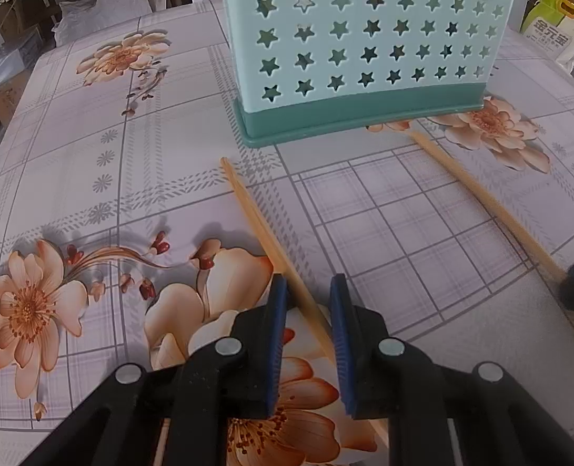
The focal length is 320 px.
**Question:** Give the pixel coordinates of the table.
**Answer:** 409,213

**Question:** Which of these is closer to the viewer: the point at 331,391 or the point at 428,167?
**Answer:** the point at 331,391

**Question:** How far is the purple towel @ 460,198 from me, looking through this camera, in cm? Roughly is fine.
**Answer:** This photo doesn't show any purple towel.

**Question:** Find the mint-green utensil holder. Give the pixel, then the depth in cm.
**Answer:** 366,13, 13 cm

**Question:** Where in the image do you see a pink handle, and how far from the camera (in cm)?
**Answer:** I don't see a pink handle.

